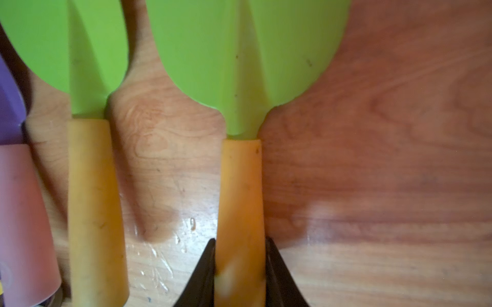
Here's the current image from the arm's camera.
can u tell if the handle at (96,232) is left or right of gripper left
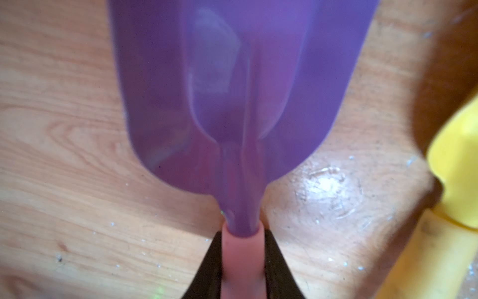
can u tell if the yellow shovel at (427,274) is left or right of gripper right
